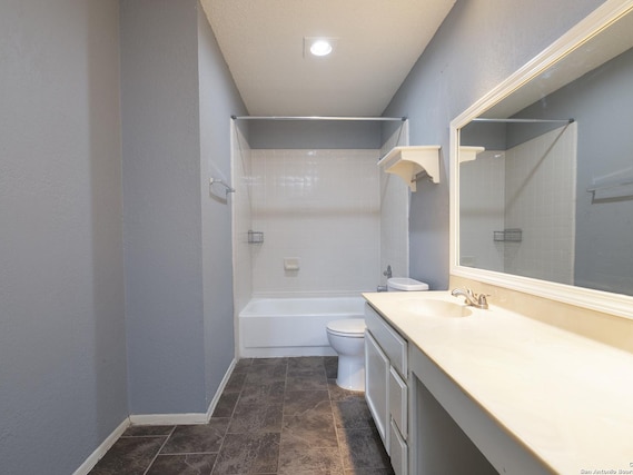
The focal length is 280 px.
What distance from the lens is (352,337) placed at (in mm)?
1996

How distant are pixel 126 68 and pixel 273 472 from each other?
228 cm

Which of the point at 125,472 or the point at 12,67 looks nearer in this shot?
the point at 12,67

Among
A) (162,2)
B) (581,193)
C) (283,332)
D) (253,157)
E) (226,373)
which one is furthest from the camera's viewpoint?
(253,157)

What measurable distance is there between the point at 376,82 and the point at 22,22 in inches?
89.3

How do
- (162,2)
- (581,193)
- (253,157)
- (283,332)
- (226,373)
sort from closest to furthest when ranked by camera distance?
(581,193), (162,2), (226,373), (283,332), (253,157)

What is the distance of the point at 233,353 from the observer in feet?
7.93

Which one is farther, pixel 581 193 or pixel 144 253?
pixel 144 253

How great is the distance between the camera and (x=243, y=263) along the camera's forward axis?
2.84 m

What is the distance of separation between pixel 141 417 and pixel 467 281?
2048 millimetres

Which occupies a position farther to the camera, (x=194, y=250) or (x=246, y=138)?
(x=246, y=138)

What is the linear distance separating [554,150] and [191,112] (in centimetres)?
178

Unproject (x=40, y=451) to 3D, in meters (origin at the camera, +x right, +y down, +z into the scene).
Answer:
(-1.06, 0.82, 1.08)

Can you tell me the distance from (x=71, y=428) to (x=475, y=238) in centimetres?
212

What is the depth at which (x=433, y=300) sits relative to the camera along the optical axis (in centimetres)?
150

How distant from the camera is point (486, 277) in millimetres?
1383

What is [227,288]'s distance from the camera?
2248mm

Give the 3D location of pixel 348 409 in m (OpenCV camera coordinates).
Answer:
(0.21, 1.12, 1.82)

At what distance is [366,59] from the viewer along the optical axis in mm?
2165

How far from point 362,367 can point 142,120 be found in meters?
2.17

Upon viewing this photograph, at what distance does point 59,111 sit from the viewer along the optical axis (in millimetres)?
1196

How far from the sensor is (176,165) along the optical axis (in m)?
1.63

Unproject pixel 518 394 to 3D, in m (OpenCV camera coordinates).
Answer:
(0.45, 0.35, 0.62)
